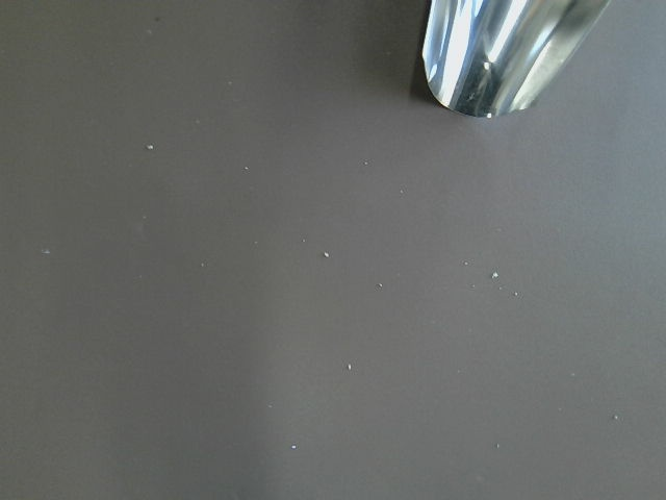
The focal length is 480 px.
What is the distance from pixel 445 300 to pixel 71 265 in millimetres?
222

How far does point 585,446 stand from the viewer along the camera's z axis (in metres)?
0.303

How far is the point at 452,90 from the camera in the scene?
269mm

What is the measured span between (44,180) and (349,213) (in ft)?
0.577

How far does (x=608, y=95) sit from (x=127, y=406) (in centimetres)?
34.2

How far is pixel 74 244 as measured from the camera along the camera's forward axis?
0.278m

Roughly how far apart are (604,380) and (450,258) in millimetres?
125

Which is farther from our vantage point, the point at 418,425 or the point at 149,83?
the point at 418,425

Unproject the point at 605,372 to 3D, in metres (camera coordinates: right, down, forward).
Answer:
(0.169, 0.077, 0.300)

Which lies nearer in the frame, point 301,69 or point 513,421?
point 301,69

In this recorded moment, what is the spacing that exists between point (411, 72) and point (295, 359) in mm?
183

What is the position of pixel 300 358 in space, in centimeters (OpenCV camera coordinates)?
(-2.1, 6.6, 29.0)

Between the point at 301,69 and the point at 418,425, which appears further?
the point at 418,425

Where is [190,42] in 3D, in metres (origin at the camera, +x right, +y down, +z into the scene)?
(-0.081, -0.117, 0.272)

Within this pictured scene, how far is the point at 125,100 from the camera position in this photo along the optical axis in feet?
0.896

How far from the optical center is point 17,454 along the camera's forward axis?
0.286 metres

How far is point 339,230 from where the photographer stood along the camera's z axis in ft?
0.935

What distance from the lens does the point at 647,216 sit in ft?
0.961

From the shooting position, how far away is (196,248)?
11.10 inches

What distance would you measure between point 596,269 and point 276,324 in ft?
0.650

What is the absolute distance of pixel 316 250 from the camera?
0.285 meters
